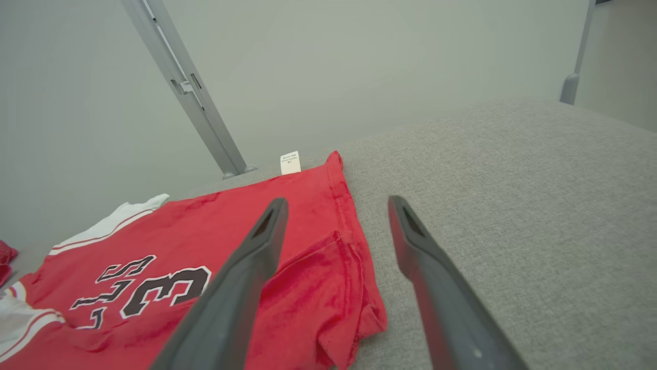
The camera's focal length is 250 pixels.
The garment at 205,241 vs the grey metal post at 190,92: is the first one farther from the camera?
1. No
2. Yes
1

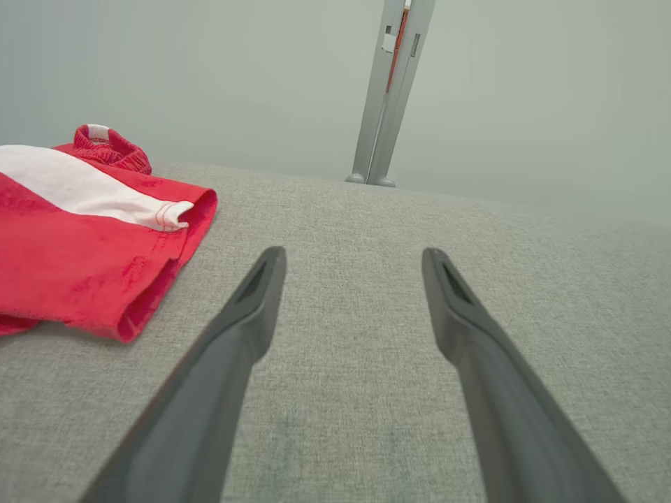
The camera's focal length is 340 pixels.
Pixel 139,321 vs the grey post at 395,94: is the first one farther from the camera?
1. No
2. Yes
1

